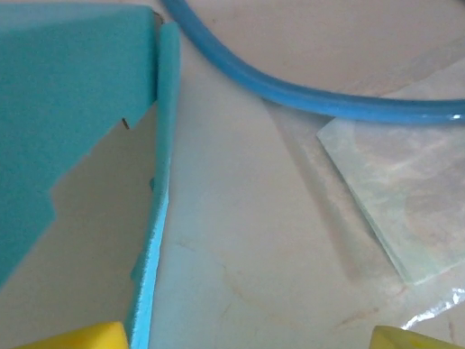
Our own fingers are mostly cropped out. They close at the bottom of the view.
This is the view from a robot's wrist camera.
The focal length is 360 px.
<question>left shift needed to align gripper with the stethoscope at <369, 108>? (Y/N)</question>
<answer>N.</answer>
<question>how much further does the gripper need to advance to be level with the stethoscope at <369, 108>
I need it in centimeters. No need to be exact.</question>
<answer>6</answer>
